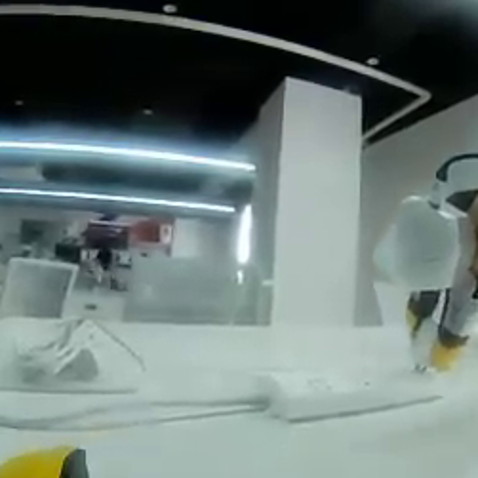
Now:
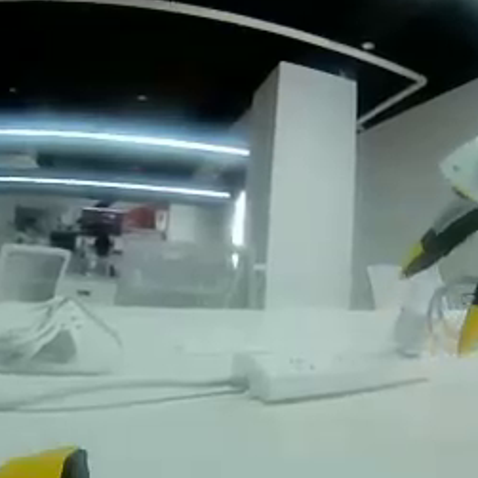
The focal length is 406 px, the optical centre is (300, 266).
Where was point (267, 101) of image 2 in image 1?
[273, 116]
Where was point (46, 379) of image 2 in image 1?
[70, 398]
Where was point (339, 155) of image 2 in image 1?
[344, 170]
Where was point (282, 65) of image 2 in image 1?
[288, 81]
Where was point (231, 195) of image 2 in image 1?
[236, 209]
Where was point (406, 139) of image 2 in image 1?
[410, 154]
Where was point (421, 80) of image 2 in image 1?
[425, 95]
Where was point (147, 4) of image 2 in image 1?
[153, 20]
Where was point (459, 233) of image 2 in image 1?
moved
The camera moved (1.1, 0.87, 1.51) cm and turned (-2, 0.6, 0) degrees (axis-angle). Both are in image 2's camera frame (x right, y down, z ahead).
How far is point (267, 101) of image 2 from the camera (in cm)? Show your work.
Same point in image 1: (273, 116)
Lens distortion: too large to triangulate
Depth ~ 318.0 cm
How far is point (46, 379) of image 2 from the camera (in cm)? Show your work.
Same point in image 1: (70, 398)
Lens distortion: too large to triangulate
Depth ~ 28.3 cm
